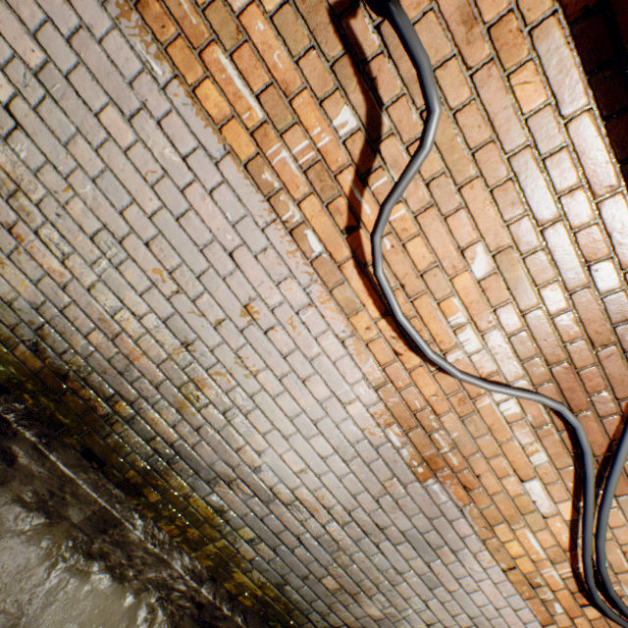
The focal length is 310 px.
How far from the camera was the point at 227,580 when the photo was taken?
204 cm

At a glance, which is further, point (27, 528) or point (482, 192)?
point (27, 528)

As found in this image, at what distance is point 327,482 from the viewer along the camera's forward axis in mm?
1775

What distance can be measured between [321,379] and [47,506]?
1636mm

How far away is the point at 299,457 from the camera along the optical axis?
173 cm

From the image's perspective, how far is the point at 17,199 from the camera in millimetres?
1337

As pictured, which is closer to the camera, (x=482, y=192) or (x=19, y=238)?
(x=482, y=192)

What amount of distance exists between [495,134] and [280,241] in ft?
2.95

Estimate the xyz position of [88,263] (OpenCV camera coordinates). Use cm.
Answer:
(-101, -23, 142)

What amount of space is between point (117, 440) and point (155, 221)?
3.98 ft

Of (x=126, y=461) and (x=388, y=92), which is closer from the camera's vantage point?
(x=388, y=92)

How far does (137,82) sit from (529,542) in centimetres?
303

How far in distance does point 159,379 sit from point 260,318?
2.06 feet

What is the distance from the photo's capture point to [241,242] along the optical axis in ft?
4.48

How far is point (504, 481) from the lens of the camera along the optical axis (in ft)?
5.64

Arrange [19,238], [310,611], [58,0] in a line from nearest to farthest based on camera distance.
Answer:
[58,0] → [19,238] → [310,611]

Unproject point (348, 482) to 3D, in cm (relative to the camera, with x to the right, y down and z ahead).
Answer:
(20, 95, 177)

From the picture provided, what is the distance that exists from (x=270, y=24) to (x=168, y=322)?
125 centimetres

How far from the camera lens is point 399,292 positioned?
55.2 inches

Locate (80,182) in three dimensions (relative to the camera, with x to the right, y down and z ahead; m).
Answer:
(-0.97, -0.55, 1.31)

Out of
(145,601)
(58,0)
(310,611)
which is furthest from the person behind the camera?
(310,611)

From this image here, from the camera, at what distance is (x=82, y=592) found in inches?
65.3

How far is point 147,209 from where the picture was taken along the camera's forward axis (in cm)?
133
